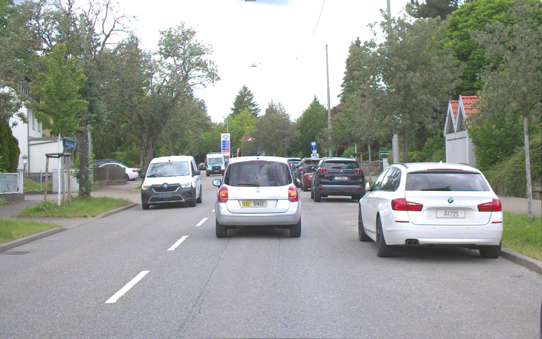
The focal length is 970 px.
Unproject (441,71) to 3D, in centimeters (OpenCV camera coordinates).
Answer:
(604, -327, 3389)

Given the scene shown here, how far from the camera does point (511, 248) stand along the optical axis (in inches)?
629

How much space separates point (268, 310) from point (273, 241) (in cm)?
821

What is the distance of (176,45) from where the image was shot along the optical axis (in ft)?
176

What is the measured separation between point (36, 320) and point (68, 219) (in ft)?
59.2

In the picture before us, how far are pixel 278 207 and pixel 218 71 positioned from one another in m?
35.9

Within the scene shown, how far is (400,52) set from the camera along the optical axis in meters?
32.8

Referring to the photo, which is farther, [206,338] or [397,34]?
[397,34]

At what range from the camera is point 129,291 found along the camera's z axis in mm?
11586

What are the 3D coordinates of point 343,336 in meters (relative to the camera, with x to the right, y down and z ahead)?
(0.64, 1.47, 8.40)

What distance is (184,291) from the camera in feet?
37.2

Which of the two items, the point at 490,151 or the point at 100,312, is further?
the point at 490,151

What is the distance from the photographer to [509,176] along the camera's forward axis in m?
34.0

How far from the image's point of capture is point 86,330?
8.98m

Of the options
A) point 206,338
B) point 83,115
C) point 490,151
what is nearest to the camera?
point 206,338

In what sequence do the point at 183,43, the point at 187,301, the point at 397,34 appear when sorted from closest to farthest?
the point at 187,301
the point at 397,34
the point at 183,43

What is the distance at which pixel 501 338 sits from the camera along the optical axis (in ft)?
27.5

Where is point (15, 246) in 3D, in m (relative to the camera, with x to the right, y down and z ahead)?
(-4.77, 1.50, 18.15)

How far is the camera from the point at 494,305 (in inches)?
406

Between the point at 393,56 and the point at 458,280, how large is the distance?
21.4 m

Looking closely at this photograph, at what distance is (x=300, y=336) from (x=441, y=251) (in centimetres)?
666

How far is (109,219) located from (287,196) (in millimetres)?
11064

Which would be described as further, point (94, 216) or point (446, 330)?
point (94, 216)
